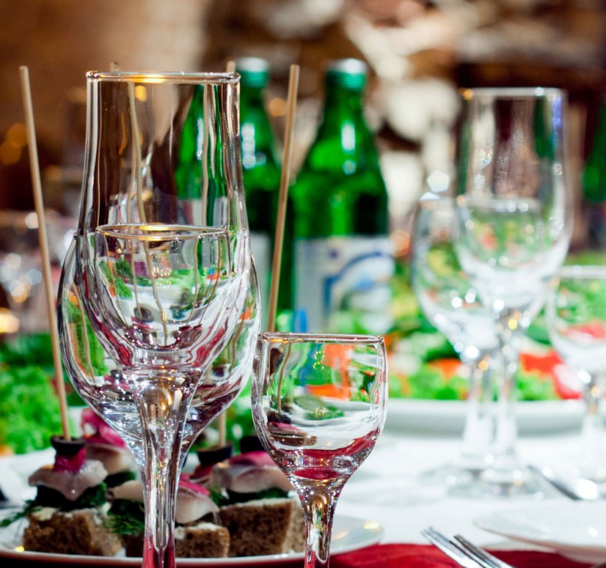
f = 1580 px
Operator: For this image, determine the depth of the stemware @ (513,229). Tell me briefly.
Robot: Its depth is about 790 mm.
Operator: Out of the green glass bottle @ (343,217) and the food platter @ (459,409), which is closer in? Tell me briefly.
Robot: The food platter is closer.
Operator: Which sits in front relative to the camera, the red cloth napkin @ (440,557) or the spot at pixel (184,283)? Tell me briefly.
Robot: The spot at pixel (184,283) is the nearer one.
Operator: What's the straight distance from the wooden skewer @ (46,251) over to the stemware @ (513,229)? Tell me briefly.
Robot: My estimate is 266 mm.
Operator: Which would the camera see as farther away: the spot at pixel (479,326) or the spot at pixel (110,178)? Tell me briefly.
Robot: Farther: the spot at pixel (479,326)
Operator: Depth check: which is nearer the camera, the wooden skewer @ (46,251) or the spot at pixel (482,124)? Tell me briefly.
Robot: The wooden skewer @ (46,251) is nearer.
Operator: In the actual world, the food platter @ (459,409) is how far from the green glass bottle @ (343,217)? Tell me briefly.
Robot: It comes to 341 mm.
